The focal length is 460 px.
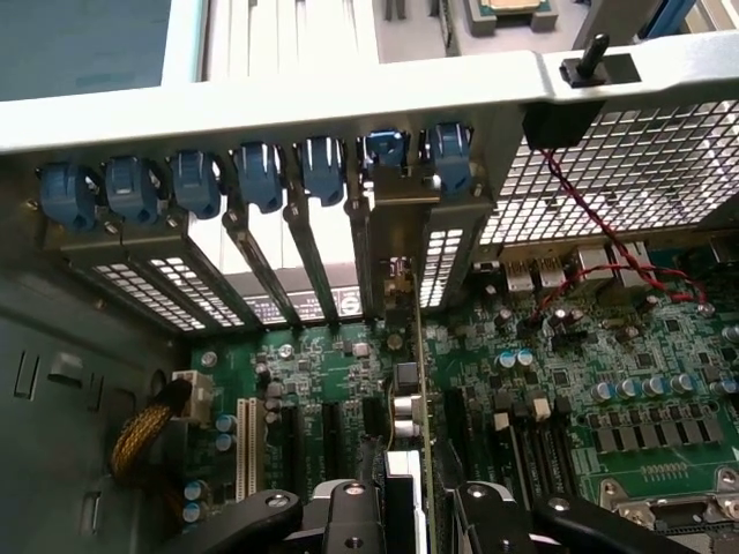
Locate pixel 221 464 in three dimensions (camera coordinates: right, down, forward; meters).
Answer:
(-0.072, 0.089, 0.221)

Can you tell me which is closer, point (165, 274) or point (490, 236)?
point (165, 274)

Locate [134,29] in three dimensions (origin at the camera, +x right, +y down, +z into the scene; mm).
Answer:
(-167, -181, 320)

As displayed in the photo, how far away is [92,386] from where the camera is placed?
17.1 cm

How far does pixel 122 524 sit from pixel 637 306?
0.266 meters

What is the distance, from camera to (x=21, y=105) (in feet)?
0.380

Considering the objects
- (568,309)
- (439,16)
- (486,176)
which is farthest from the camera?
(439,16)

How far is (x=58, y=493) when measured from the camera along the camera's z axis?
0.485 ft

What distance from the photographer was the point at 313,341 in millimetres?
245

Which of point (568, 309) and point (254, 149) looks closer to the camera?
point (254, 149)

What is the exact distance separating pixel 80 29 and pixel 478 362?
0.358 m

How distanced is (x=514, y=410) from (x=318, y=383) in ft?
0.321

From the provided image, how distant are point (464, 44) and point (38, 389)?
13.54 inches

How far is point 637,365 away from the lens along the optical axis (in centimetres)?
23.3

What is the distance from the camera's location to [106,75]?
30.5 centimetres

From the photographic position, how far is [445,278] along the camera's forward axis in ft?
0.671

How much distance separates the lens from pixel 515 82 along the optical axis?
0.376 feet

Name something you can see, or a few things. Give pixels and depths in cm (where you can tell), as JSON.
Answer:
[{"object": "green board", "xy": [311, 361], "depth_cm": 24.1}, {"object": "card", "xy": [415, 335]}]
